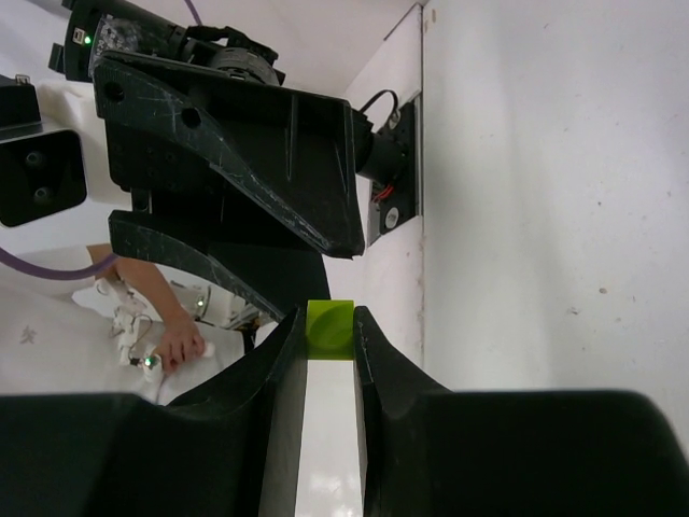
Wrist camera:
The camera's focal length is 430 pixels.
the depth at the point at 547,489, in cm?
2.9 centimetres.
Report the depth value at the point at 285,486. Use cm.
8.1 centimetres.
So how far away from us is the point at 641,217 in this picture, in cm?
29.5 centimetres.
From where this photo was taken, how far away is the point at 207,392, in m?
0.077 metres.
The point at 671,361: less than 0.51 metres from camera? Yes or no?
Yes.
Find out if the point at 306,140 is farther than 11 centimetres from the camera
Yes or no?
Yes.
